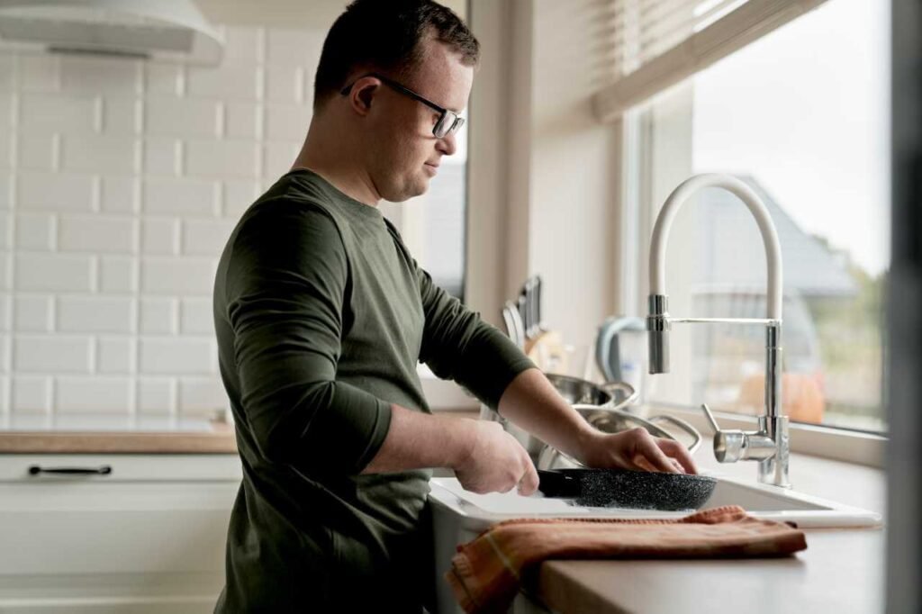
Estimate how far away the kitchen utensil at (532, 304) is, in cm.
224.2
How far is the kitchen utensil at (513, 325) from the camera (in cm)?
200.2
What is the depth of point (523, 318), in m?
2.246
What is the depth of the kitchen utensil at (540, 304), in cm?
226.4
